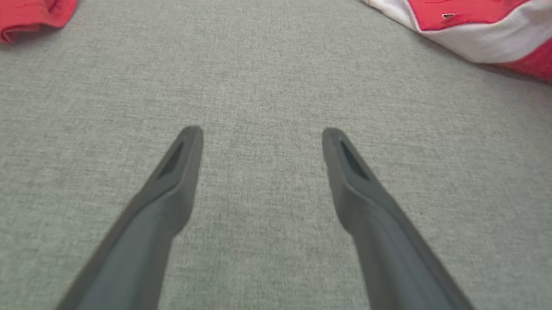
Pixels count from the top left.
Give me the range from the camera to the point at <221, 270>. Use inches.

Looks like 5.0 inches.

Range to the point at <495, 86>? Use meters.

The depth is 0.214 meters.

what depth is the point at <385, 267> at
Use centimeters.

6.5 centimeters, roughly.

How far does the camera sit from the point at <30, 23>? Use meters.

Estimated at 0.176 meters.

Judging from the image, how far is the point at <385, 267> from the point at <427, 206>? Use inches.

Best guess: 3.9 inches.

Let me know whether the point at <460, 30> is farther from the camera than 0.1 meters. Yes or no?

Yes.

